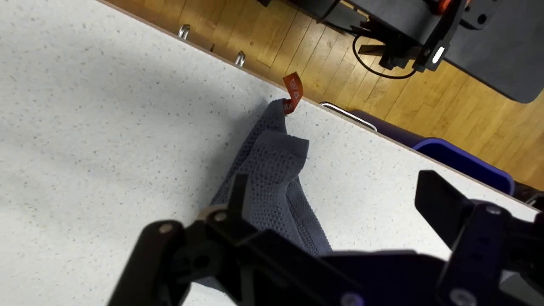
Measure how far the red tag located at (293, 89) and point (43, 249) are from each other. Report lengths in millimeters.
314 mm
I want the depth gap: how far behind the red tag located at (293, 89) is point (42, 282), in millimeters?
84 mm
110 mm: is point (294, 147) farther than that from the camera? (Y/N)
Y
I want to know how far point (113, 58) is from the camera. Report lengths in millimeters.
274 mm
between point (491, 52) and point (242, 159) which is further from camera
Point (491, 52)
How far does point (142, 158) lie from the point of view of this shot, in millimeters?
311 mm
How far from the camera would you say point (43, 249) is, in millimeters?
332 mm
